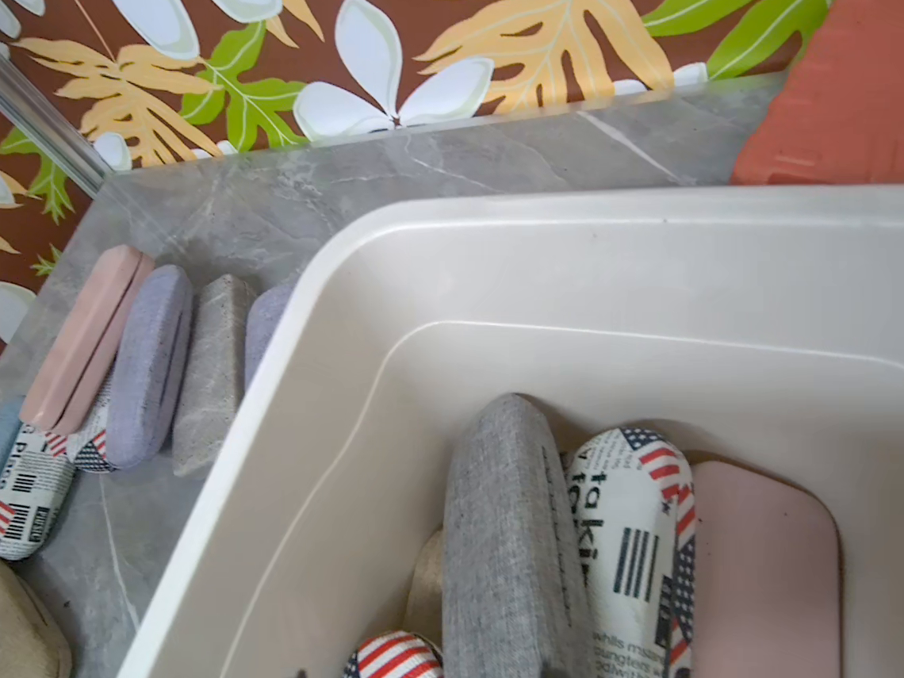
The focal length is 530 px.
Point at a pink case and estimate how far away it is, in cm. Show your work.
Position in the image: (109, 282)
Edge pixels: (34, 424), (133, 249)
Apparent size = √((133 - 34)² + (424 - 249)²) = 201 px
Physical size ≈ 15.6 cm
Depth = focal length · physical size / apparent size = 530 · 15.6 / 201 = 41.1 cm
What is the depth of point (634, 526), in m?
0.20
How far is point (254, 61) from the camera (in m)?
0.54
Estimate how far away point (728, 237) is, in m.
0.15
